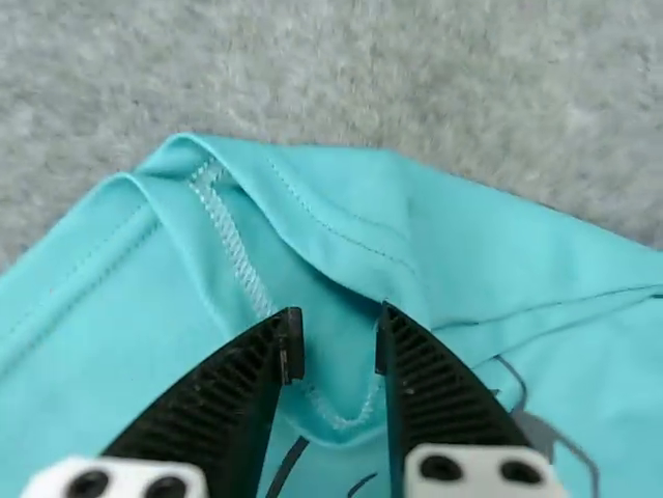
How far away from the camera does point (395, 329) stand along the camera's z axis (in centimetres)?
12.1

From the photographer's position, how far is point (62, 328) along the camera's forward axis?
132mm

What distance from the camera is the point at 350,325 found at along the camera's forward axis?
5.57 inches

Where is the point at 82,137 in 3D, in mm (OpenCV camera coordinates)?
(-71, -32, 141)

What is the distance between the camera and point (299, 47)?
0.510ft

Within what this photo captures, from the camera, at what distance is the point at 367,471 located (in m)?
0.14

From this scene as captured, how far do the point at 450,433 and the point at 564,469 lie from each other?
0.10m

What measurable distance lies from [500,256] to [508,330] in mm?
24

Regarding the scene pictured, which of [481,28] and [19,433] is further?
[481,28]

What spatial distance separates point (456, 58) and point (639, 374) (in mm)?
127

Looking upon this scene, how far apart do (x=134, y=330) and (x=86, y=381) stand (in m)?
0.02

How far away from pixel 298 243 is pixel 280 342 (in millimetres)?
30

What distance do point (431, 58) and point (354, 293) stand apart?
0.292ft

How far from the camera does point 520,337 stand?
15.7 cm

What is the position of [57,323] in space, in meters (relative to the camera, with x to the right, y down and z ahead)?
(-0.073, 0.022, 0.132)

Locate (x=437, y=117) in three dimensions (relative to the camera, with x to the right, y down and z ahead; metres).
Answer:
(0.042, -0.044, 0.166)

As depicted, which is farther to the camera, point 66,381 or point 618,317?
point 618,317

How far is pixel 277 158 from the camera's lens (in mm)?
138

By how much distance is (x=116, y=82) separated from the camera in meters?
0.14

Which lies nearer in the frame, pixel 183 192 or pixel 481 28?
pixel 183 192

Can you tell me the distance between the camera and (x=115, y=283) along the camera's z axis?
131mm
